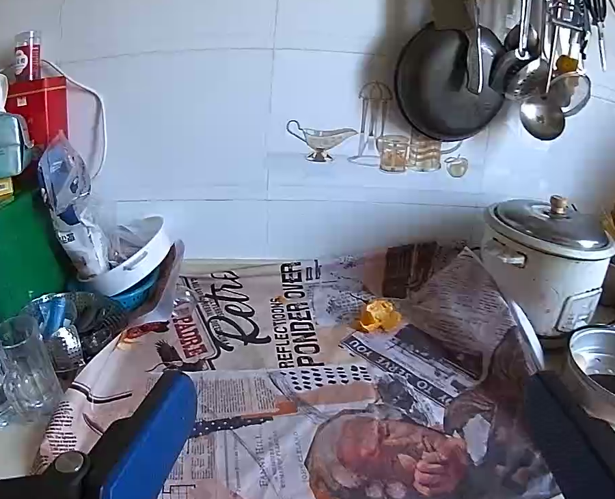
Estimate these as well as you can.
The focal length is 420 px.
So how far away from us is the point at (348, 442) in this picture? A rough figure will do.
Around 19 inches.
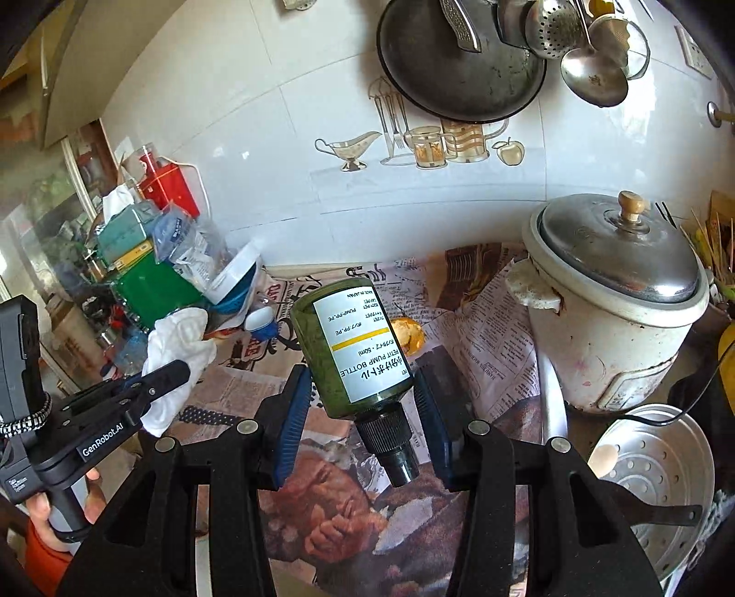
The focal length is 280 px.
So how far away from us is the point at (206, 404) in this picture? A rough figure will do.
Around 18 inches.
